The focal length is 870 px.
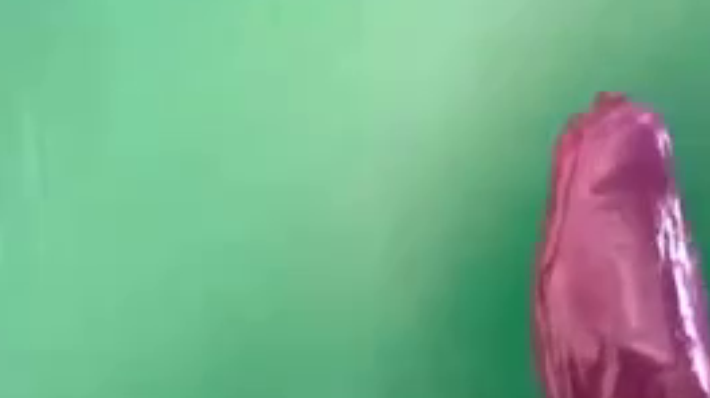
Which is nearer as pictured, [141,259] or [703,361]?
[703,361]

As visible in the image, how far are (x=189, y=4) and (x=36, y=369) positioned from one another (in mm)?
63

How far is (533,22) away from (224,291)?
0.064 meters

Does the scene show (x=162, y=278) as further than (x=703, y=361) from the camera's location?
Yes

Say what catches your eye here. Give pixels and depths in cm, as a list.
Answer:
- green desk (90,216): 14.8 cm
- purple eggplant (633,350): 8.4 cm

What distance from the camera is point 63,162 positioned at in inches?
5.85

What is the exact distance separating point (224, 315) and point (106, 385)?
23 mm

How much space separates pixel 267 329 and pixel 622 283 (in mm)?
71

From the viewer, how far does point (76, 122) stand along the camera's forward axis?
0.147 metres

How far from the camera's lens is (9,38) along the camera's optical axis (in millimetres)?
148

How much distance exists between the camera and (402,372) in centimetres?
14.0

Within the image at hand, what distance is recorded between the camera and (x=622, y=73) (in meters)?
0.127

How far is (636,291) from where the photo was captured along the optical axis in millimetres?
86

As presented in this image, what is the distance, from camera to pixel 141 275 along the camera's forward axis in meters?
0.148

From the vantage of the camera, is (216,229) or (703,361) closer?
(703,361)

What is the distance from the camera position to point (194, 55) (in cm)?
14.3

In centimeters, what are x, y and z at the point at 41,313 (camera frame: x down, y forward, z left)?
(1.9, 15.2, 4.8)

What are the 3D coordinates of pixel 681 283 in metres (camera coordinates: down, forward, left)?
(0.009, 0.086, -0.034)
